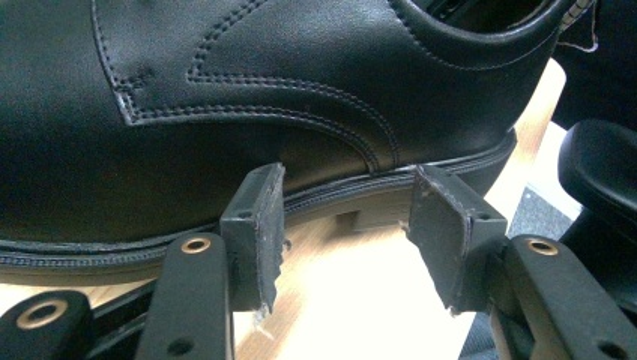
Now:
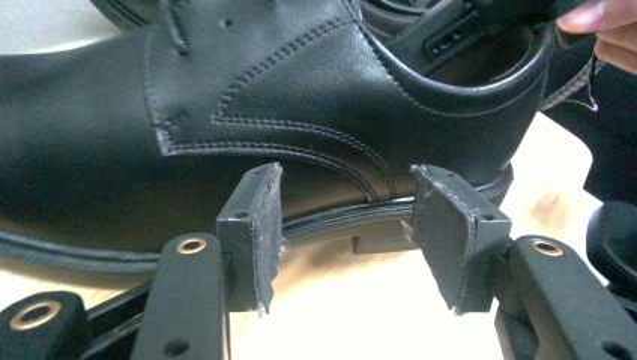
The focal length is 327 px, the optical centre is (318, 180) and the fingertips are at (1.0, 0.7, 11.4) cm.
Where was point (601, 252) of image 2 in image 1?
[573, 173]
